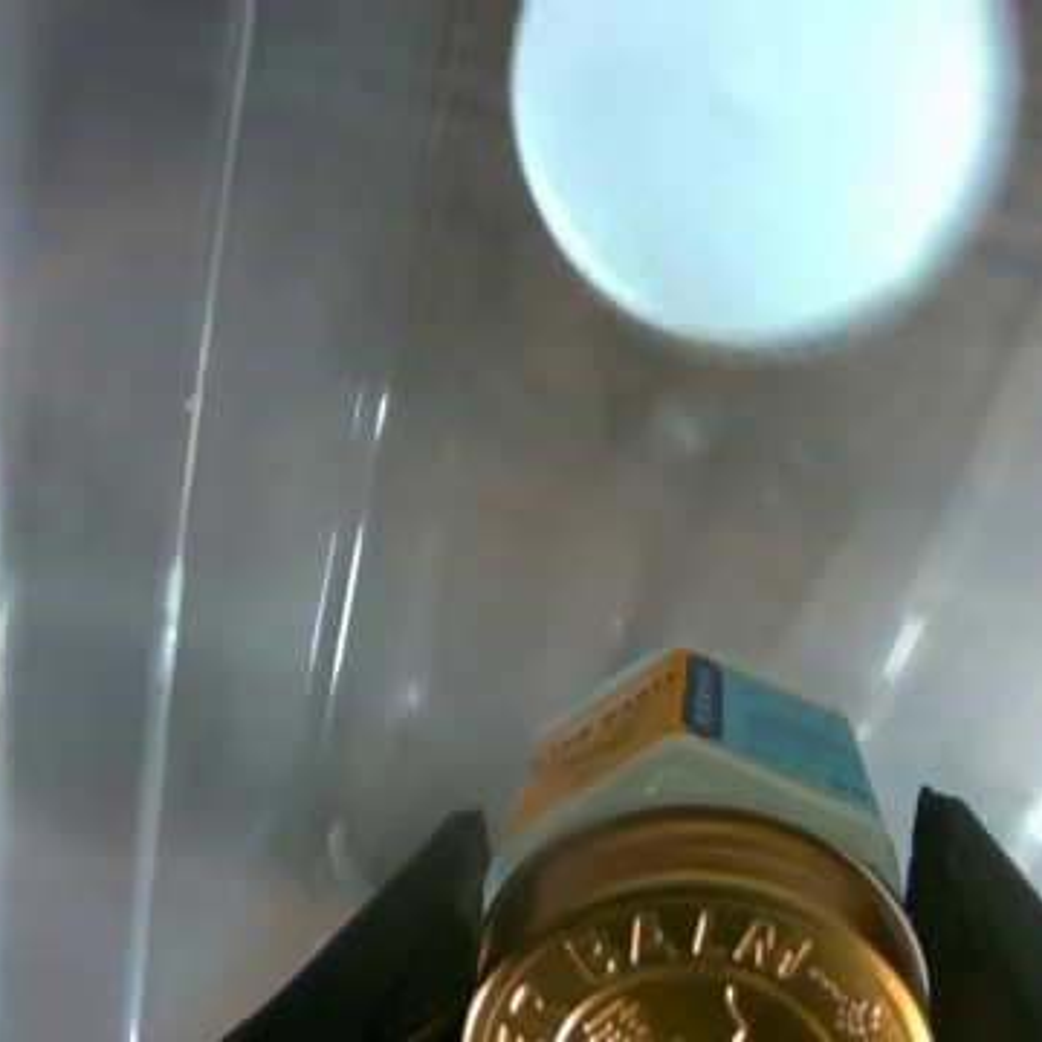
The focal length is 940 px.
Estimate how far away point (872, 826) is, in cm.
8.3
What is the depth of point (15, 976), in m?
0.25
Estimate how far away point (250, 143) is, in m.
0.17
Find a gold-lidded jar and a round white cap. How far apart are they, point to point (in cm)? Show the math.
Gold-lidded jar: pixel (699, 971), depth ≈ 6.9 cm
Round white cap: pixel (765, 146), depth ≈ 16.3 cm
Gap in the image plane ≈ 9.9 cm
Depth gap = 16.3 - 6.9 = 9.4 cm
Straight-line distance = sqrt(gap in the image plane^2 + depth gap^2) = sqrt(9.9^2 + 9.4^2) = 13.7 cm
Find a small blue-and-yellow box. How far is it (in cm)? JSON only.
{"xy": [722, 736], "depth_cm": 8.4}
